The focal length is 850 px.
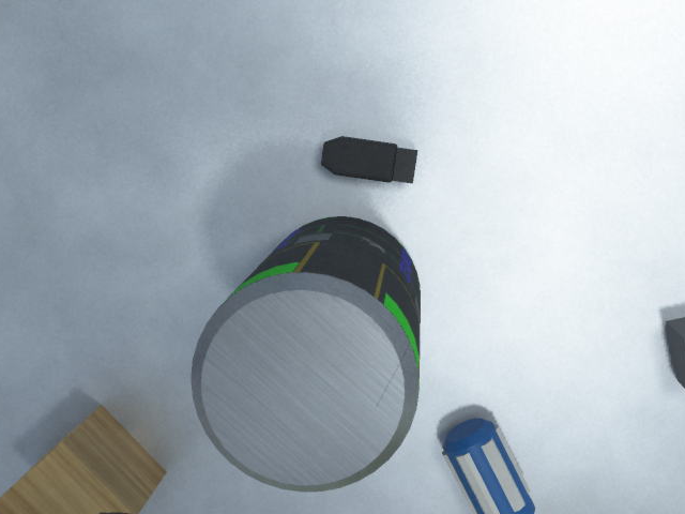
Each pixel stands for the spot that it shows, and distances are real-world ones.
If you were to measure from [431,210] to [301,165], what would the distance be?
0.187ft

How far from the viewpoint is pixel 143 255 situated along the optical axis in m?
0.37

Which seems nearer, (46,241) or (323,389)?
(323,389)

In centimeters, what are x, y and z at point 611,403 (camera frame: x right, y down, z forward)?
(11.4, 6.2, 36.0)

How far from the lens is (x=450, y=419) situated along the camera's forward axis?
36.8cm

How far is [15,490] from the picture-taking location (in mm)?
346

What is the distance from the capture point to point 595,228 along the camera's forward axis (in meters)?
0.35

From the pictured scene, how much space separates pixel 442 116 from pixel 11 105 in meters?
0.18

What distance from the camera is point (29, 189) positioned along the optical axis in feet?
1.20

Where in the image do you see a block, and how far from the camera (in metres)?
(87,473), 0.342 metres

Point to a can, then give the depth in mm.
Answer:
[314,359], 240 mm

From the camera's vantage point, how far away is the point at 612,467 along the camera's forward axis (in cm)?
36.5

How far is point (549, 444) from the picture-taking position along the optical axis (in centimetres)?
36.6

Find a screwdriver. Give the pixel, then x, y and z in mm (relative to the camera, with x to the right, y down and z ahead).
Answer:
(486, 469), at (58, 86, 345)

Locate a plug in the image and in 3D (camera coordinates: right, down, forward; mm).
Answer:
(369, 160), at (11, -38, 334)

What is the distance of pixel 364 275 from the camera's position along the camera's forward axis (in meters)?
0.26

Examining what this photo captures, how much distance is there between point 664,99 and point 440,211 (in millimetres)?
99

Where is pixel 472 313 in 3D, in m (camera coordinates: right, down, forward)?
(0.055, 0.024, 0.358)

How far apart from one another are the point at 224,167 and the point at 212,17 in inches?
2.37

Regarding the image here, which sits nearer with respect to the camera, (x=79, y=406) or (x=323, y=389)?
(x=323, y=389)
